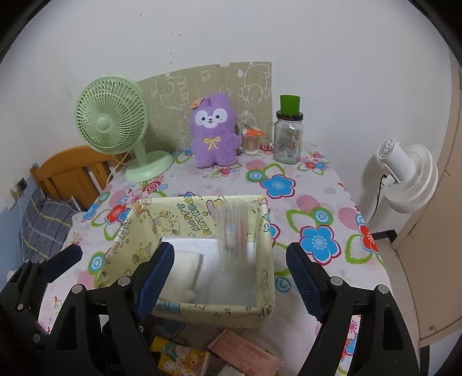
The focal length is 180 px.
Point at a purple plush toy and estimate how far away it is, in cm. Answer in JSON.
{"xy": [213, 136], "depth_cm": 45.2}
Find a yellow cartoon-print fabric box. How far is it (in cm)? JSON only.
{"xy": [138, 231], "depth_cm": 24.2}
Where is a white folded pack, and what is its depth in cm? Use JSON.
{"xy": [182, 274], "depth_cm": 22.5}
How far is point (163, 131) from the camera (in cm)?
56.9
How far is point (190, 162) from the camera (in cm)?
52.8
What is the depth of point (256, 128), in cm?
55.1
